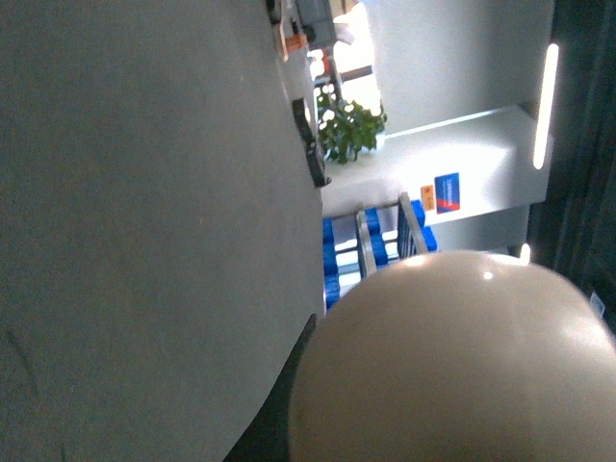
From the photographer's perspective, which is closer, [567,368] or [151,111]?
[567,368]

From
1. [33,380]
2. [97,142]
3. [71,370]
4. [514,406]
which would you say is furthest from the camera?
[97,142]

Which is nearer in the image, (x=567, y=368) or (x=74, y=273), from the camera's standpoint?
(x=567, y=368)

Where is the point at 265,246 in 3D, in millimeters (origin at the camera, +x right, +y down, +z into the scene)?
(-90, 15, 658)

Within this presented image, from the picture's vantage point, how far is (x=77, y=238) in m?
0.237

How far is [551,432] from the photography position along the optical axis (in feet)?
0.210

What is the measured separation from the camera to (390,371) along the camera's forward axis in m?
0.073

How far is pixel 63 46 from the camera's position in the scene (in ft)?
0.864

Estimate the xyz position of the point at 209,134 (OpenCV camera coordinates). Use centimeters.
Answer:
(-14.3, -13.7, 50.7)

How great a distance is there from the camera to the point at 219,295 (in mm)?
434

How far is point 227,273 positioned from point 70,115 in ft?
0.838

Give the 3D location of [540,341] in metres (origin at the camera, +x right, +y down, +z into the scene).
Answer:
(0.041, 0.019, 0.071)

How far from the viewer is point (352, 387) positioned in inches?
2.95

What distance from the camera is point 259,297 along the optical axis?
57.2 centimetres

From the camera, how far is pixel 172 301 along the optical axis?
0.332 metres

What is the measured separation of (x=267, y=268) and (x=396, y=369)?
1.884 feet

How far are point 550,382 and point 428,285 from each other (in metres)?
0.027

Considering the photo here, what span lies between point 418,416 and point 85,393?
0.732ft

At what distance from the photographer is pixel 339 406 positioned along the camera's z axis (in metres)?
0.074

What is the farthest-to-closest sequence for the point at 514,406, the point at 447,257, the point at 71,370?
the point at 71,370 > the point at 447,257 > the point at 514,406

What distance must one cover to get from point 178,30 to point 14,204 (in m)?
0.368

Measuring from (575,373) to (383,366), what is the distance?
0.034m
